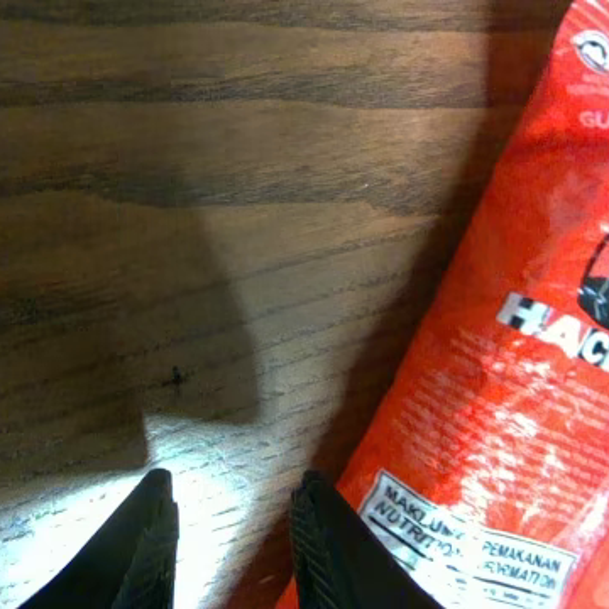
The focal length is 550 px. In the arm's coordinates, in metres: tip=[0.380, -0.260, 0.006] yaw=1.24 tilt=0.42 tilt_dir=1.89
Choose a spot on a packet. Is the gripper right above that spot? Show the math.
Packet: pixel (564, 339)
Spot straight below the gripper: (202, 465)
Offset right in the image ≈ 0.055 m
Offset up in the image ≈ 0.028 m
Image right, in the arm's axes = (cos(yaw), sin(yaw)) = (cos(1.24), sin(1.24)) = (0.325, 0.946)
Image up, in the arm's axes = (-sin(yaw), cos(yaw)) = (-0.946, 0.325)
Move = offset right · image right + offset up · image up = 0.055 · (0.325, 0.946) + 0.028 · (-0.946, 0.325) = (-0.009, 0.061) m
Goal = tip + move = (0.380, -0.260) + (-0.009, 0.061) = (0.371, -0.199) m
Length of the move = √((-0.009)² + 0.061²) = 0.062 m
Lined up (within 0.02 m)? 0.062 ≥ 0.02, so no
